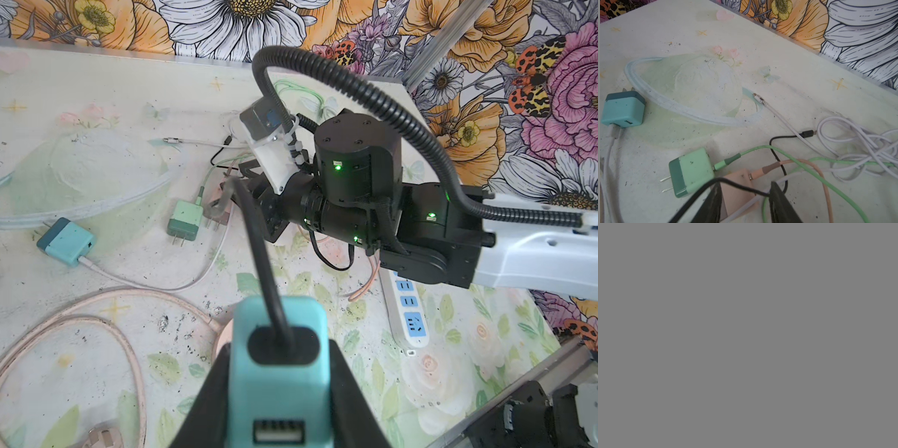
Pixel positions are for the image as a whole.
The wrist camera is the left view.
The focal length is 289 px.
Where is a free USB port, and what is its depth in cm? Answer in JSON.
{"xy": [278, 431], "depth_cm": 7.0}
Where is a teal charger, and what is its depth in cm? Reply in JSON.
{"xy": [278, 397], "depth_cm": 7.0}
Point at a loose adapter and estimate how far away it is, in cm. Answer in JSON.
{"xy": [67, 241], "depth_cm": 34.7}
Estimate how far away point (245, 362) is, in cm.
7.2
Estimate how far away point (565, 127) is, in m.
0.614
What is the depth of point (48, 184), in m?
0.394
